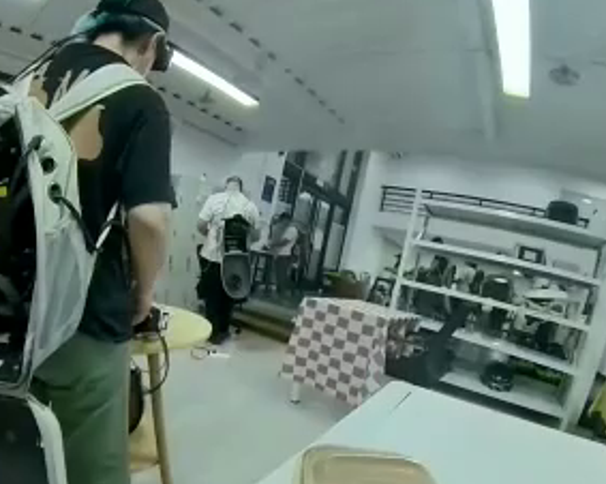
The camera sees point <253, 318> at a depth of 414 centimeters.
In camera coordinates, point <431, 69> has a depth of 275 centimeters.
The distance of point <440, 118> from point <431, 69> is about 88 centimeters.
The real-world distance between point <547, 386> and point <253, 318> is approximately 372 centimeters.
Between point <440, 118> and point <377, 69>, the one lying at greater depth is point <440, 118>.
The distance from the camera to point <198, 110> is 482 centimeters.
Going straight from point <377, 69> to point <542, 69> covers 144 centimeters.
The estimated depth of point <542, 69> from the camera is 217 centimeters.
